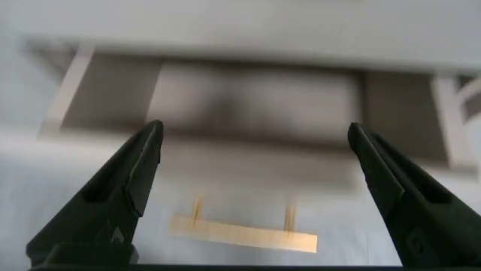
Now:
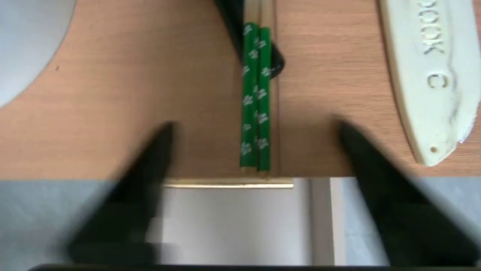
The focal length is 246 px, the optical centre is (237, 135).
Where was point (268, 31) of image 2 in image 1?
out of view
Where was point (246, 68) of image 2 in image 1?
out of view
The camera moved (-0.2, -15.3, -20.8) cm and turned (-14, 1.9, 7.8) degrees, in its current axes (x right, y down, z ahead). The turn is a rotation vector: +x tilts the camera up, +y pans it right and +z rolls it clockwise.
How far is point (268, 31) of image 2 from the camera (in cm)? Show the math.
Same point in image 1: out of view, so can't triangulate
Depth ≈ 14.6 cm
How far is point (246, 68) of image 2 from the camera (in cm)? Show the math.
Same point in image 1: out of view, so can't triangulate
Depth ≈ 13.9 cm
